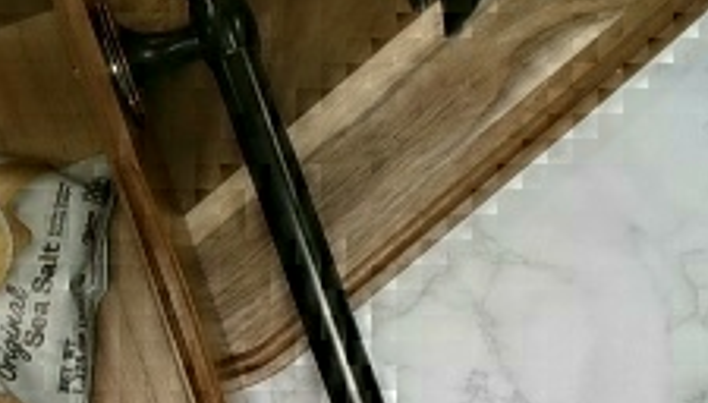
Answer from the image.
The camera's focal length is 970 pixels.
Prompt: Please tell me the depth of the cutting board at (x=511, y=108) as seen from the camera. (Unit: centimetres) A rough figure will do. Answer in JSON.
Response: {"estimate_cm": 49}

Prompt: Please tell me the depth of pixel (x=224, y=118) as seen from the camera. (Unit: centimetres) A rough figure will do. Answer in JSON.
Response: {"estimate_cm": 48}

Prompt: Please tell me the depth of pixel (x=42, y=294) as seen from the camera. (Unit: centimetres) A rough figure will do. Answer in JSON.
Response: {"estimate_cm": 41}

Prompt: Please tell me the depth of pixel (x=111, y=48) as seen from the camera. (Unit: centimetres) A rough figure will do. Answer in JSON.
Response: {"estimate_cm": 39}

